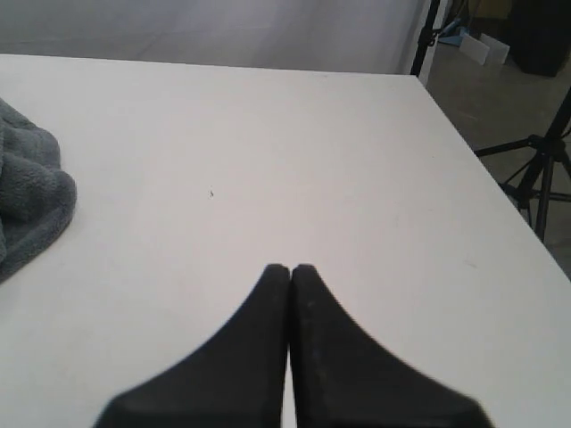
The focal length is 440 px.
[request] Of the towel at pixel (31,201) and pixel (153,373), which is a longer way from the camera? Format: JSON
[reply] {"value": "towel at pixel (31,201)"}
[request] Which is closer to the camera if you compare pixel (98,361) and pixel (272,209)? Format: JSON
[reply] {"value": "pixel (98,361)"}
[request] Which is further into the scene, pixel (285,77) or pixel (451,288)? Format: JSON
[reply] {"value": "pixel (285,77)"}
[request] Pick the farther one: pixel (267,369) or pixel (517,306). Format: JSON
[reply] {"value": "pixel (517,306)"}
